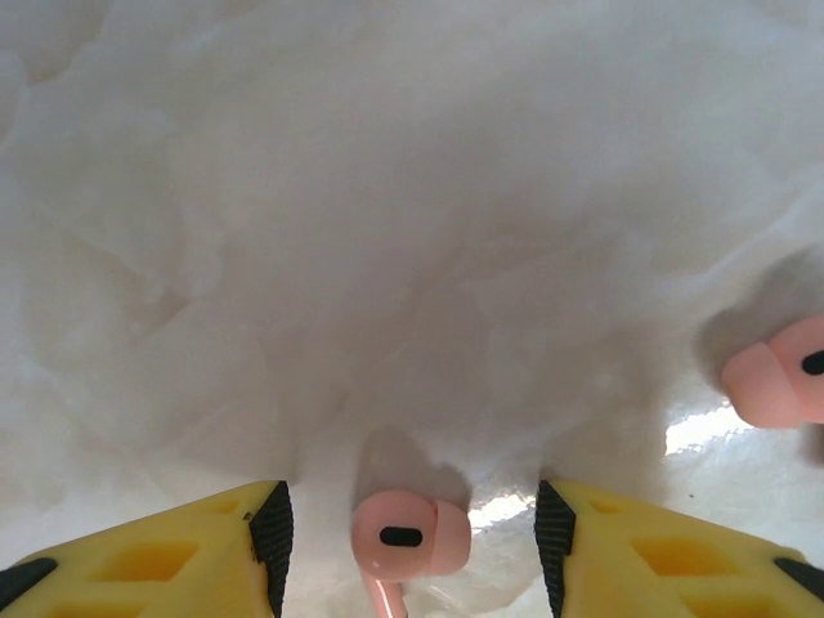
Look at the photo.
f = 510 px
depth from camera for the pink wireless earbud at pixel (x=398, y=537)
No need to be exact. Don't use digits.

Eight centimetres

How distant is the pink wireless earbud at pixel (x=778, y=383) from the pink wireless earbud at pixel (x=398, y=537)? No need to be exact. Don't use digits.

Six centimetres

